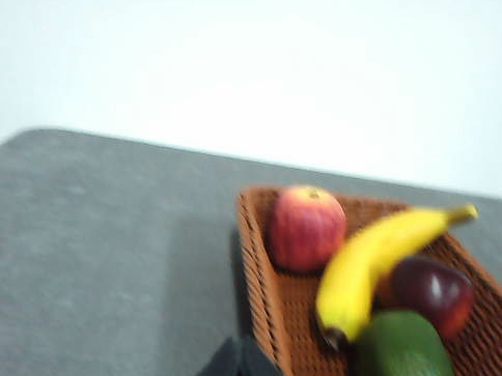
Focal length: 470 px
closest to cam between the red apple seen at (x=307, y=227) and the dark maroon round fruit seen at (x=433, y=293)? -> the dark maroon round fruit
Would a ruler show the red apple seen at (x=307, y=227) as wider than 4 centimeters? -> yes
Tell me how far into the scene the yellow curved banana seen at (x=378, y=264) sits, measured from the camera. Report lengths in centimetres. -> 39.0 centimeters
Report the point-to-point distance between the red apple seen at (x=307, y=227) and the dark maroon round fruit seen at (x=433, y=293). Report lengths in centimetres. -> 11.2 centimeters
